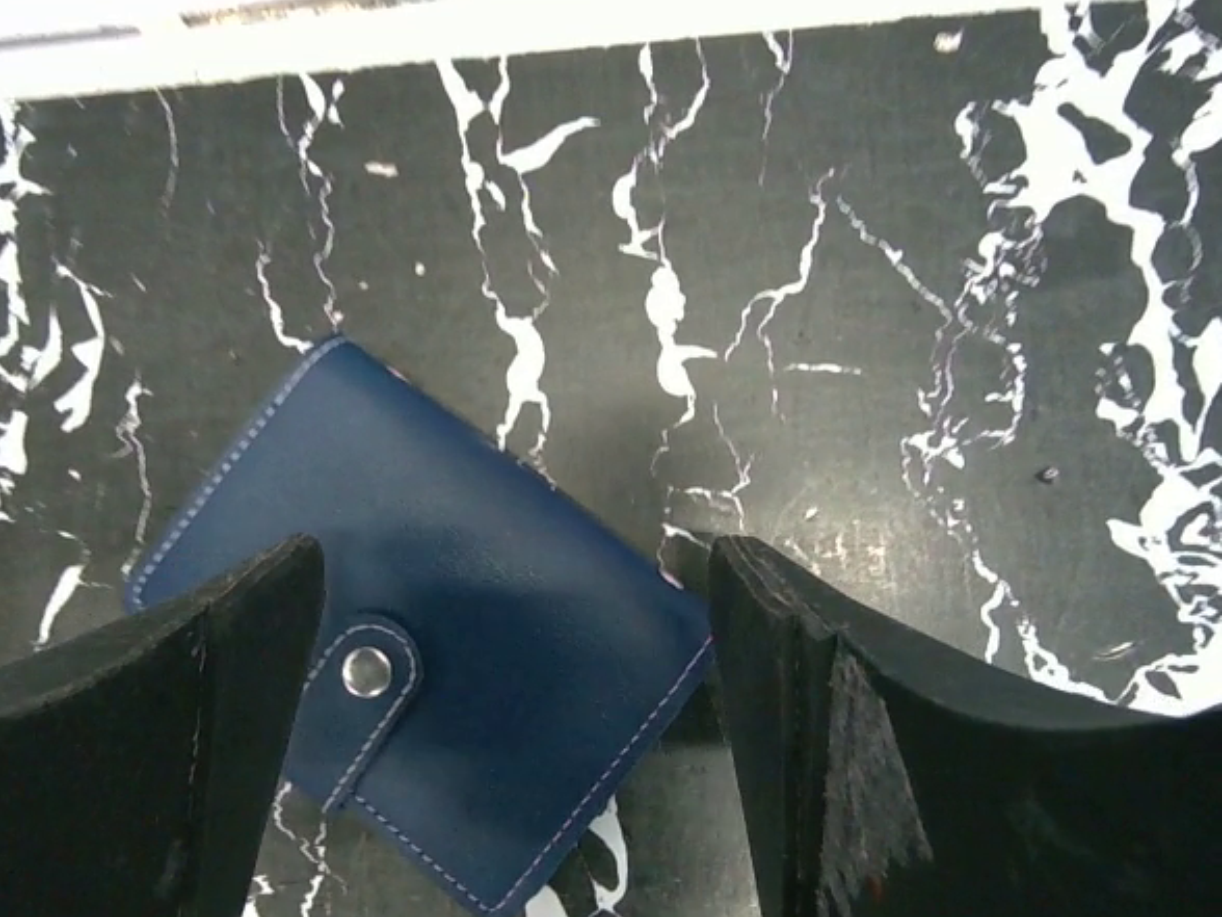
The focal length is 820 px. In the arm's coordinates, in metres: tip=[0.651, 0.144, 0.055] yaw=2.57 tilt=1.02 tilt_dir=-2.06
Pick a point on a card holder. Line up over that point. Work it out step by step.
Card holder: pixel (503, 658)
Spot straight below the gripper: (525, 550)
Gap right in the picture ≈ -0.005 m
Gap up in the picture ≈ -0.021 m
Picture right, in the arm's axes = (cos(yaw), sin(yaw)) = (cos(2.57), sin(2.57)) = (-0.841, 0.541)
Picture up, in the arm's axes = (-sin(yaw), cos(yaw)) = (-0.541, -0.841)
Move = gap right × picture right + gap up × picture up = -0.005 × (-0.841, 0.541) + (-0.021) × (-0.541, -0.841) = (0.016, 0.015) m
New position = tip + move = (0.651, 0.144) + (0.016, 0.015) = (0.667, 0.159) m
Length of the move = √(0.016² + 0.015²) = 0.022 m
Lined up before the move (within 0.02 m)? 0.022 ≥ 0.02, so no
